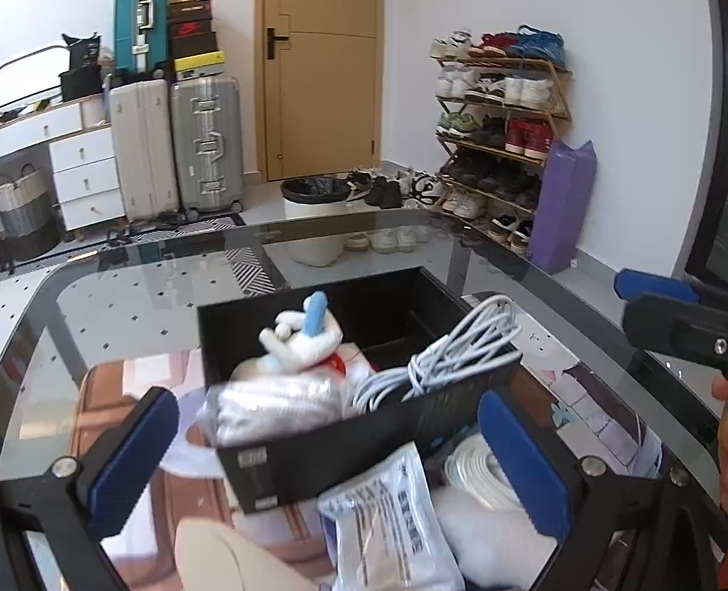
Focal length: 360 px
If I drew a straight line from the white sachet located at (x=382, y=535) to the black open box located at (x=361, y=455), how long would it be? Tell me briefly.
Around 46 mm.
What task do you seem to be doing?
I seem to be packing small items into a box or taking them out of it.
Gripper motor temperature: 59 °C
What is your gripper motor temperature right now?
My gripper motor temperature is 59 °C.
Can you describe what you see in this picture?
A black open box holding a bundled pale cable and other small items sits on a glass table between gripper fingers with blue pads, with suitcases, a wooden door and a full shoe rack in the background.
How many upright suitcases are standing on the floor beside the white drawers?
Two suitcases are standing there.
